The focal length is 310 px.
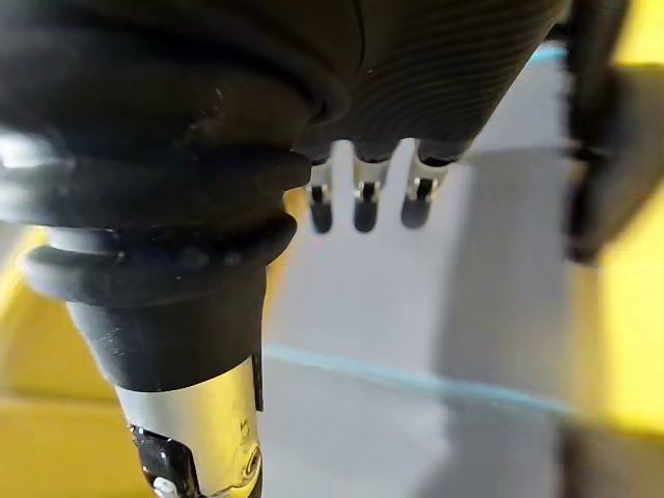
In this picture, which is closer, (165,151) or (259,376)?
(165,151)

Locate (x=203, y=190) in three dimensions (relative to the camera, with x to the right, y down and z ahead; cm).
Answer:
(-2.2, -1.3, 5.6)

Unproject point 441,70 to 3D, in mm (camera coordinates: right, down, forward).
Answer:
(27, -44, 73)

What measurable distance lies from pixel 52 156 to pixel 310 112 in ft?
0.152

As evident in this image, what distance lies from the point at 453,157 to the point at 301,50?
0.296ft

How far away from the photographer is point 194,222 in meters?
0.061

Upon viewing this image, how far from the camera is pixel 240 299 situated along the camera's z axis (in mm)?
79

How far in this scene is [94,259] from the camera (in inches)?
2.42

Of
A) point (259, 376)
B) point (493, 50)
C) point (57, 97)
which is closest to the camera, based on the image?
point (57, 97)

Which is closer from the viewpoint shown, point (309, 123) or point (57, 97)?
point (57, 97)

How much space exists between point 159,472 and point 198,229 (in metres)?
0.077

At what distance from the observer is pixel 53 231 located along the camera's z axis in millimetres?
61

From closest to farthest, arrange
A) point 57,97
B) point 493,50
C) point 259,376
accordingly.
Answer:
1. point 57,97
2. point 493,50
3. point 259,376

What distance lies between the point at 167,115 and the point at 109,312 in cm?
4.6

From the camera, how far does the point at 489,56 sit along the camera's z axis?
0.071 m

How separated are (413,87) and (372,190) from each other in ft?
0.298

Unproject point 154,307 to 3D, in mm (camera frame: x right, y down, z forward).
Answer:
(-38, 10, 69)

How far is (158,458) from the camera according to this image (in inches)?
3.54

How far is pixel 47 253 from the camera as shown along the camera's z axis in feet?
0.211

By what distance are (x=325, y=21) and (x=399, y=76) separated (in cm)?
2.7

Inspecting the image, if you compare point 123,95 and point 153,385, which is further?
point 153,385

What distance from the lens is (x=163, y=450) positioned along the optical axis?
8.9cm

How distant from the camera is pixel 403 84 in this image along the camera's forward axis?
0.076 meters
